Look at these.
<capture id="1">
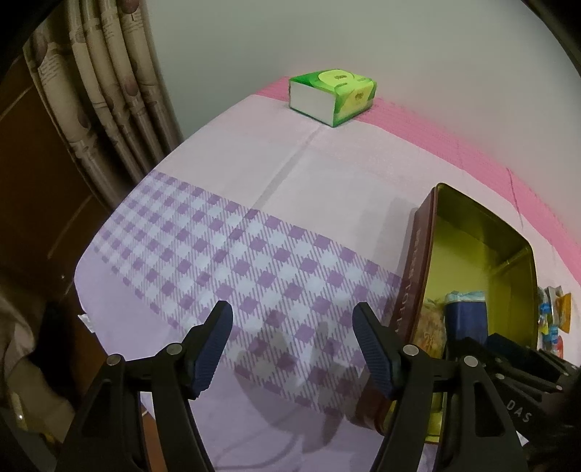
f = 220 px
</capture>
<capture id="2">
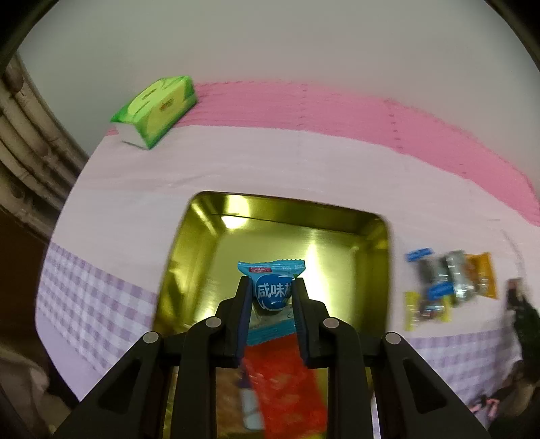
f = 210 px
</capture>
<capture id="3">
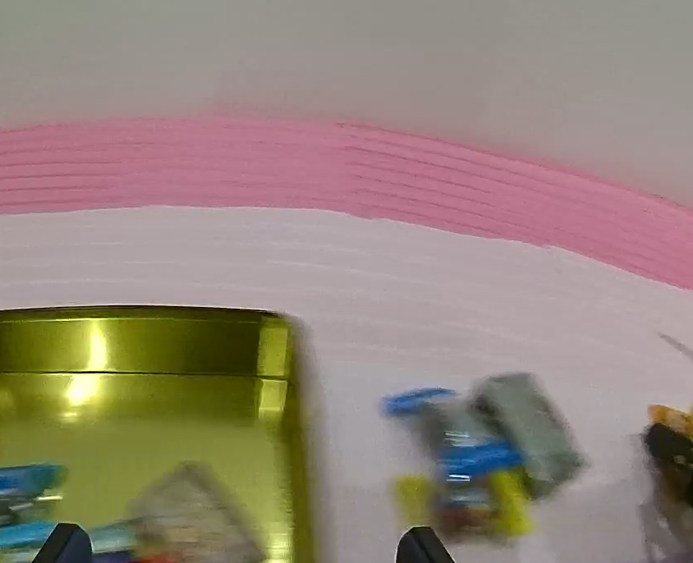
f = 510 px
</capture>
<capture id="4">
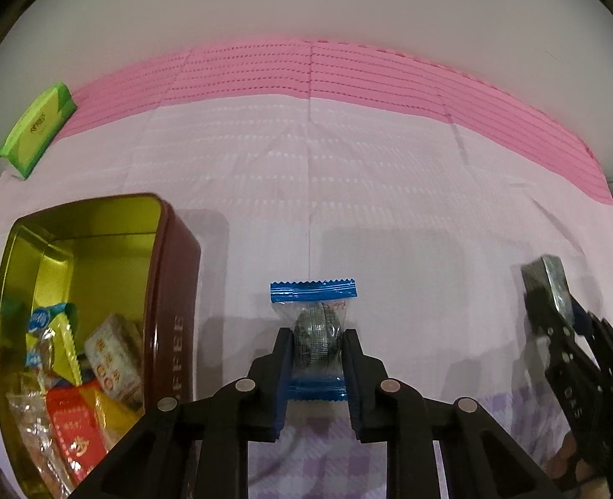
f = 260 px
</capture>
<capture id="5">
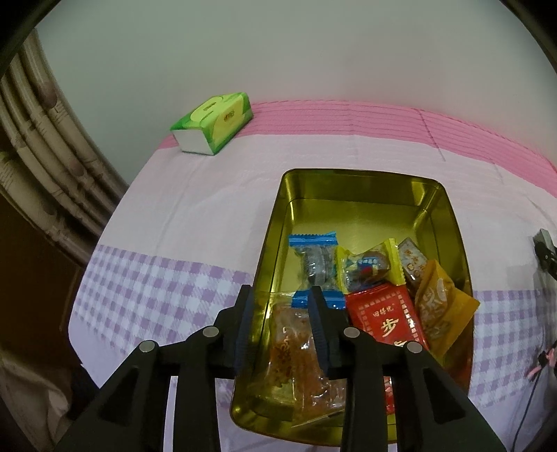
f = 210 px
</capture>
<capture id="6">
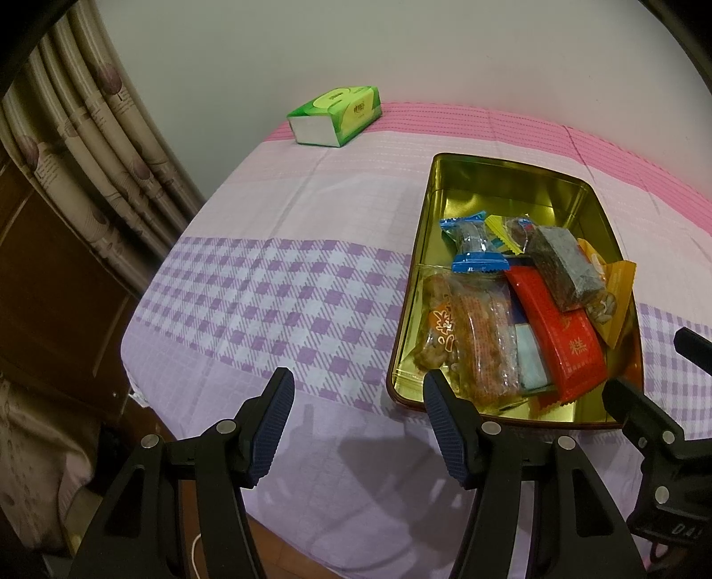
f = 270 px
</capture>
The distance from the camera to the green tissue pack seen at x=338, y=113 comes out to 32.1 cm.
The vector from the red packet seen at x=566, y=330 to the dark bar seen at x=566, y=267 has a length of 4.2 cm.
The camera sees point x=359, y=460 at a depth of 15.7 cm.
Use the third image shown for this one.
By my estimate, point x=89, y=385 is 21.7 cm from the camera.
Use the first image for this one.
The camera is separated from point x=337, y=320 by 16.9 cm.
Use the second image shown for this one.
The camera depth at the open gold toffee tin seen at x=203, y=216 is 19.4 cm.
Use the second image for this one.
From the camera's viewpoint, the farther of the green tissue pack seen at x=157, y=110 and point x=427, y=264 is the green tissue pack seen at x=157, y=110.
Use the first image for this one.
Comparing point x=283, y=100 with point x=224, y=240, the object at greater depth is point x=283, y=100.
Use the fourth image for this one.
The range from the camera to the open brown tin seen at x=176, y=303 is 11.1 cm.
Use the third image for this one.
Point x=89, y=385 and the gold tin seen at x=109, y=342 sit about 3.0 cm from each other.
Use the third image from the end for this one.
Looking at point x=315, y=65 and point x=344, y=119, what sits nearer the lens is point x=344, y=119.
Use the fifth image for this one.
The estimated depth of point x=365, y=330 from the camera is 13.8 cm.
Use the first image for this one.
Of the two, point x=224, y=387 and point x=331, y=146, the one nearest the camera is point x=224, y=387.
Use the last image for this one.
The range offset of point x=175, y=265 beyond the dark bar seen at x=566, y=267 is 15.8 cm.
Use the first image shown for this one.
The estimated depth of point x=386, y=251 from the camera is 20.1 cm.
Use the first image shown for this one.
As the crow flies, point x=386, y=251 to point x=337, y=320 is 8.4 cm.
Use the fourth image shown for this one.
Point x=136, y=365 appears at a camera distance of 10.2 cm.
